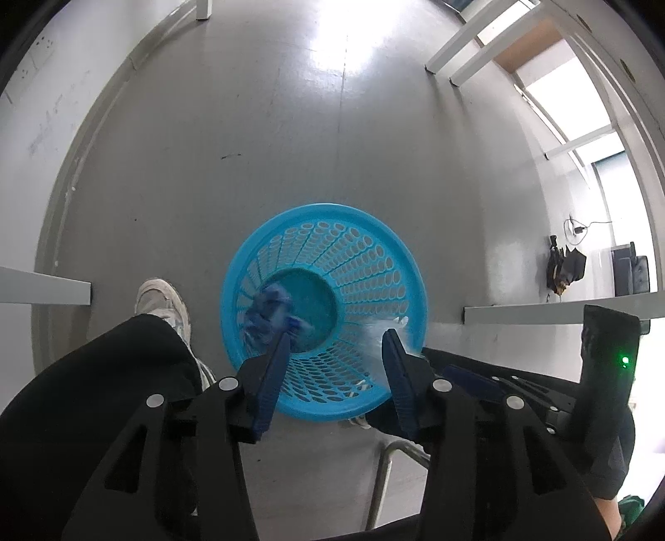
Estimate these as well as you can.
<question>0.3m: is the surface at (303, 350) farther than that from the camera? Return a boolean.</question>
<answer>true</answer>
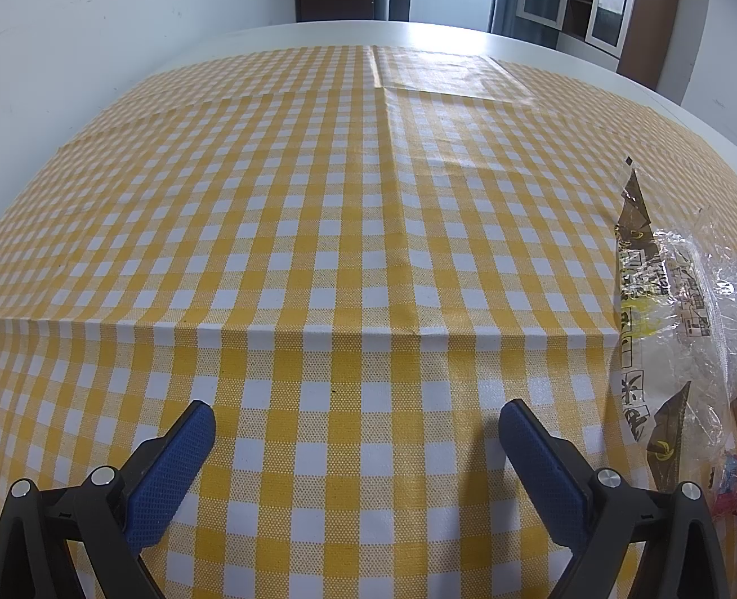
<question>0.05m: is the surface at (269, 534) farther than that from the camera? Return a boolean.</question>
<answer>true</answer>
